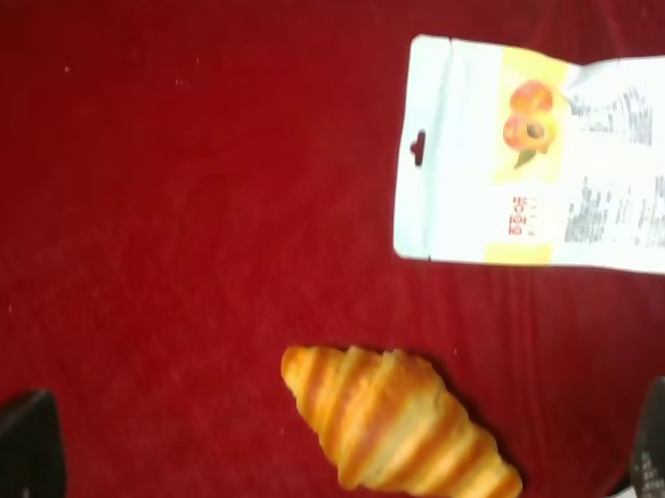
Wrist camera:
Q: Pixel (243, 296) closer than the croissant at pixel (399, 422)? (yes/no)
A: No
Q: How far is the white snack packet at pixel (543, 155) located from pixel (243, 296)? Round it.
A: 8 inches
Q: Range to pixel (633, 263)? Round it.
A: 17 inches
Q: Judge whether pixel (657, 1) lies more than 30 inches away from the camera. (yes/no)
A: No
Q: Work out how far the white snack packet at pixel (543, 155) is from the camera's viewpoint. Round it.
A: 16 inches
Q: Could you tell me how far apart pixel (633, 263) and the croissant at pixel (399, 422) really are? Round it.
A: 7 inches
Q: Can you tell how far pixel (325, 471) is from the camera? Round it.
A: 17 inches
